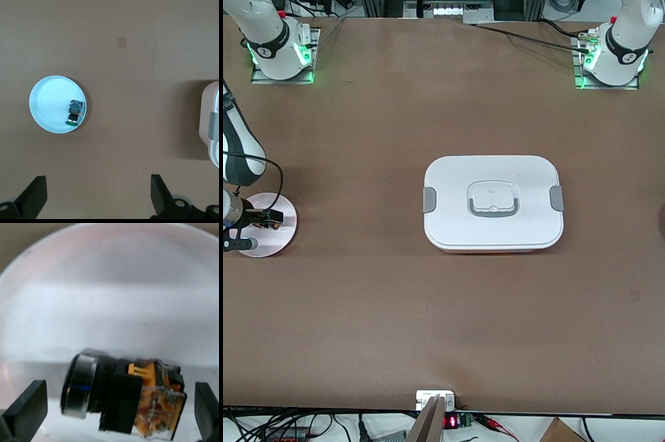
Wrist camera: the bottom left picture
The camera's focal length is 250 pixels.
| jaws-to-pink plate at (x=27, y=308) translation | 6 centimeters to the left, 5 centimeters up, 1 centimeter back |
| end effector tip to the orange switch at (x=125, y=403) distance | 3 centimeters |
